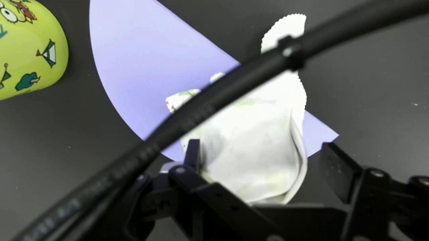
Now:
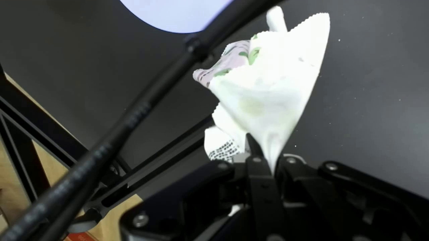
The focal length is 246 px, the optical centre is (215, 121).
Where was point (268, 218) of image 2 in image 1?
on the gripper
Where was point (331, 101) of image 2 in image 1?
out of view
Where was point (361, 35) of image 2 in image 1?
out of view
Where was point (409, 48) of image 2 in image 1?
out of view
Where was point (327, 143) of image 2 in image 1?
out of view
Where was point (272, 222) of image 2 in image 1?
on the gripper
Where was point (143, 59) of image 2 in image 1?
hidden
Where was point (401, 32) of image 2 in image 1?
out of view
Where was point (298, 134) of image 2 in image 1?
out of view
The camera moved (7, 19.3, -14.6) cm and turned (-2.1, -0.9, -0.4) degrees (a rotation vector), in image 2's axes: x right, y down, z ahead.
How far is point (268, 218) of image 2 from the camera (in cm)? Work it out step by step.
In image 1: it moves with the camera, so can't triangulate
Depth by eye ≈ 7.8 cm
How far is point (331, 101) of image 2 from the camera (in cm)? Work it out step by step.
In image 1: out of view, so can't triangulate
Depth by eye ≈ 42.2 cm
